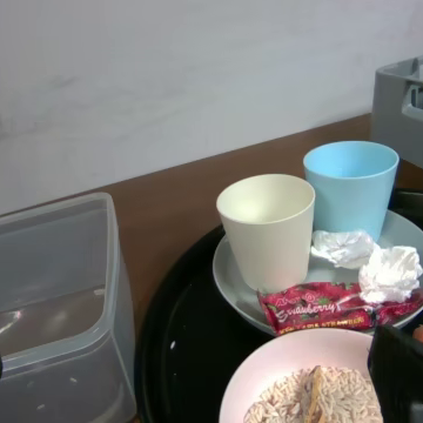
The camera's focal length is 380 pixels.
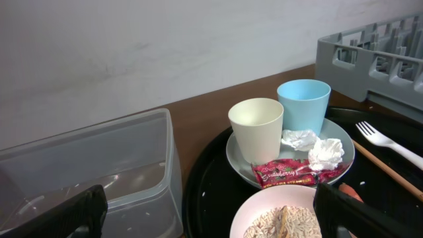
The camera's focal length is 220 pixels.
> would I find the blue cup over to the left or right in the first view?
Right
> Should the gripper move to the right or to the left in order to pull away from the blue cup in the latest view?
Left
